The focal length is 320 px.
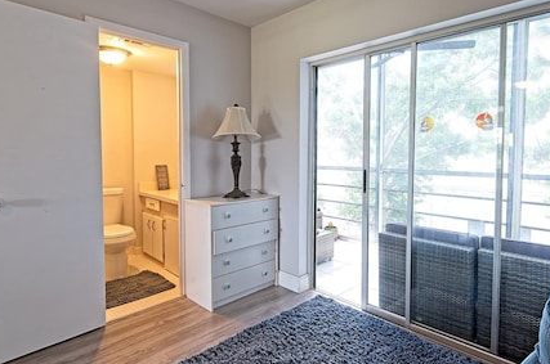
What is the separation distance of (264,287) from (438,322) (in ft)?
4.92

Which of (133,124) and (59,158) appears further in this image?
(133,124)

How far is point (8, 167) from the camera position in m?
2.00

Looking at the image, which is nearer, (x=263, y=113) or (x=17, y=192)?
(x=17, y=192)

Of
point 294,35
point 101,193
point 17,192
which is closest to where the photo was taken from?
point 17,192

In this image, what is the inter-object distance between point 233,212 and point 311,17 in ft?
5.92

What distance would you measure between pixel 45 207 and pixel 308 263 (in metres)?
2.08

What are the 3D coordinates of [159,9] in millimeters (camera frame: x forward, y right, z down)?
(2592, -929, -1405)

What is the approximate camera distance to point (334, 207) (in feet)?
9.53

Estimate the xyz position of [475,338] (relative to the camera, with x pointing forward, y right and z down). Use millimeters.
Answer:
(2046, 1292, 998)

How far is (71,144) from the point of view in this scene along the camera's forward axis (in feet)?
7.27

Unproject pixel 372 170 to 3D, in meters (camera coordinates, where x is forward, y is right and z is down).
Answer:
(2.50, 0.78, -0.10)

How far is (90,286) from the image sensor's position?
7.75 ft

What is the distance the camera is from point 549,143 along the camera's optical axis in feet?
5.52

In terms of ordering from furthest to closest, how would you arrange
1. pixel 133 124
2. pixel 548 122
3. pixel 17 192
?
pixel 133 124 > pixel 17 192 > pixel 548 122

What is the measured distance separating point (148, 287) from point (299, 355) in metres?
1.74

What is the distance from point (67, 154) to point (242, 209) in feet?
4.34

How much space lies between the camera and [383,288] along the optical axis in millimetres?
2504

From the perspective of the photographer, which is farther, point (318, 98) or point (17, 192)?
point (318, 98)

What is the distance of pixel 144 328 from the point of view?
243 centimetres

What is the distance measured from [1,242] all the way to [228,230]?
4.65 ft

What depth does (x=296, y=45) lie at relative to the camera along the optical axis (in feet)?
9.24

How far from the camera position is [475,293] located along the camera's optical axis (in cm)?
203
